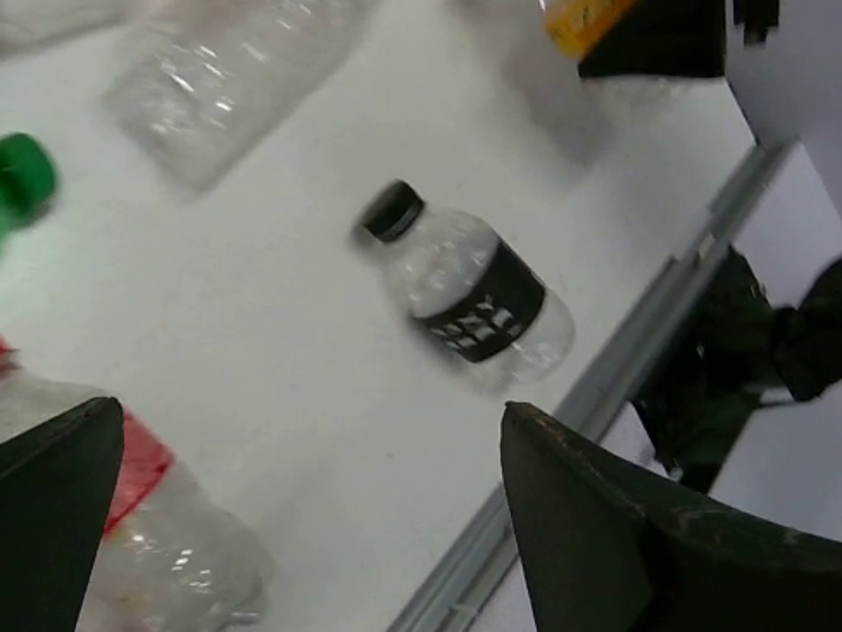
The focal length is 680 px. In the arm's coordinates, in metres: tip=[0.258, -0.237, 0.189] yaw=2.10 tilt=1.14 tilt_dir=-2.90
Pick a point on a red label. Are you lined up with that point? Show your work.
Red label: pixel (147, 458)
Going straight down, the gripper lands at: (138, 433)
Offset right in the picture: about 0.003 m
Offset up in the picture: about -0.010 m
Picture right, in the arm's axes = (cos(yaw), sin(yaw)) = (cos(2.10), sin(2.10)) = (-0.505, 0.863)
Picture up, in the arm's axes = (-sin(yaw), cos(yaw)) = (-0.863, -0.505)
Move = offset right * picture right + offset up * picture up = 0.003 * (-0.505, 0.863) + (-0.010) * (-0.863, -0.505) = (0.007, 0.008) m
Target = tip + move = (0.258, -0.237) + (0.007, 0.008) = (0.265, -0.229) m
Distance to move = sqrt(0.007^2 + 0.008^2) = 0.011 m
Lined up (within 0.02 m)? 0.011 < 0.02, so yes
